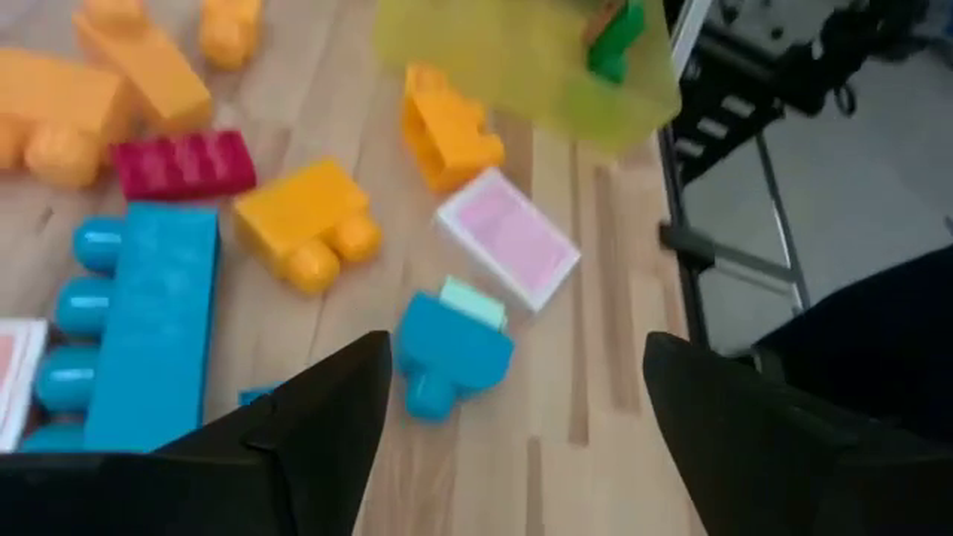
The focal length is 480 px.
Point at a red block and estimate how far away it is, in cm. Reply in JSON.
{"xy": [197, 166], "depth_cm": 26.0}
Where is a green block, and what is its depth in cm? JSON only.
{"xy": [462, 297], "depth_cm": 27.6}
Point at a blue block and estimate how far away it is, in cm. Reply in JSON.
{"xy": [454, 352], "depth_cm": 25.9}
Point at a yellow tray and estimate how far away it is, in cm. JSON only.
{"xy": [514, 64], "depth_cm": 35.7}
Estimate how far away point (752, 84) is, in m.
0.602
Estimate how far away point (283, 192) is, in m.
0.260
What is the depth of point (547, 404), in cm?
30.4
